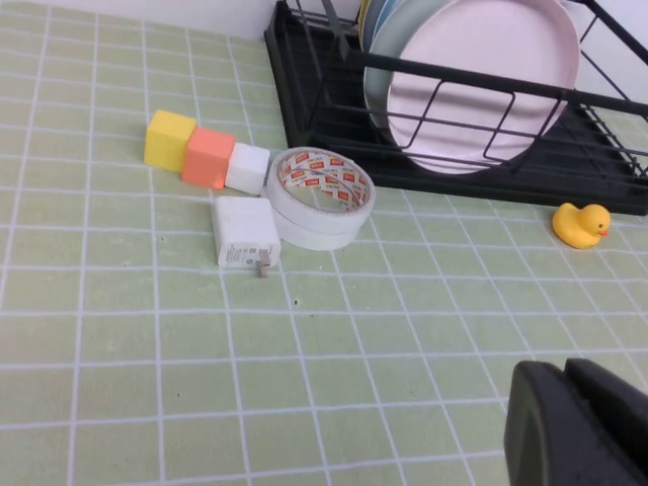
Query: Pixel (490, 437) is how far from the camera?
Result: About 418 millimetres
Query: In terms of distance to the camera, which is greater: pixel (96, 284) or pixel (409, 51)?
Result: Pixel (409, 51)
Query: Looking at this photo, what's the depth of pixel (371, 186)?
Result: About 527 millimetres
